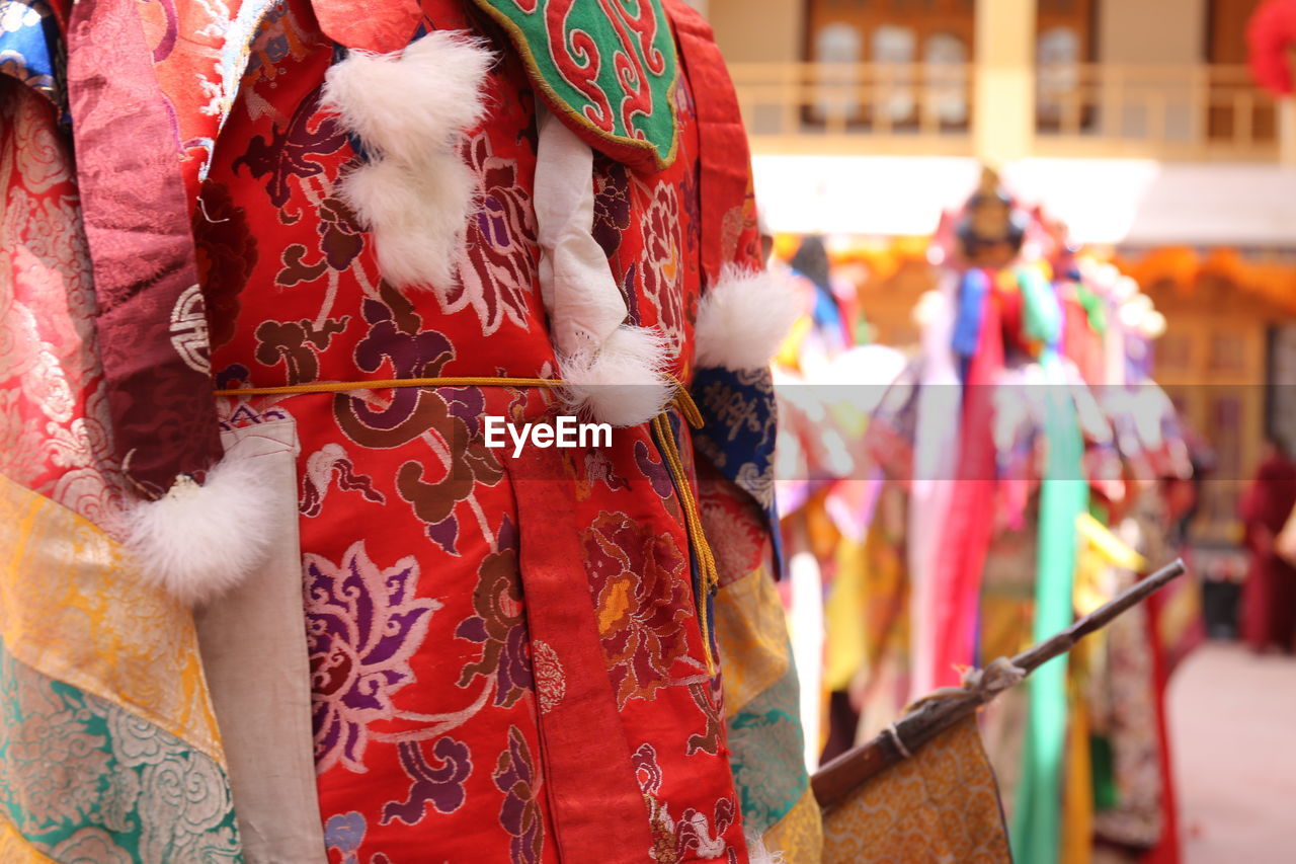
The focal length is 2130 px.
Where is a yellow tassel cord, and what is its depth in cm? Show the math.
Location: (554, 384)
Edge pixels: (216, 392), (702, 521)
Apparent size = sqrt((702 - 216)^2 + (521 - 392)^2) = 503 px
True size ≈ 42.1 cm
Depth = focal length * true size / apparent size = 2130 * 42.1 / 503 = 178.3 cm
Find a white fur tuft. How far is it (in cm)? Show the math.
Location: (412, 151)
Edge pixels: (412, 45), (412, 286)
Apparent size = 286 - 45 = 241 px
True size ≈ 18.1 cm
Depth = focal length * true size / apparent size = 2130 * 18.1 / 241 = 160.0 cm
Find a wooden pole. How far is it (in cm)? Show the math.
Location: (968, 698)
Edge pixels: (815, 791), (1184, 566)
Apparent size = sqrt((1184 - 815)^2 + (791 - 566)^2) = 432 px
True size ≈ 41.6 cm
Depth = focal length * true size / apparent size = 2130 * 41.6 / 432 = 205.1 cm
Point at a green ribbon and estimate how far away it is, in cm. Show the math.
Location: (1047, 591)
Edge pixels: (1042, 860), (1047, 285)
Apparent size = sqrt((1047 - 1042)^2 + (860 - 285)^2) = 575 px
True size ≈ 103.8 cm
Depth = focal length * true size / apparent size = 2130 * 103.8 / 575 = 384.5 cm
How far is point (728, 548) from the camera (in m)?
1.95
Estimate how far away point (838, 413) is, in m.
4.16
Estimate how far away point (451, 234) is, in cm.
161.9
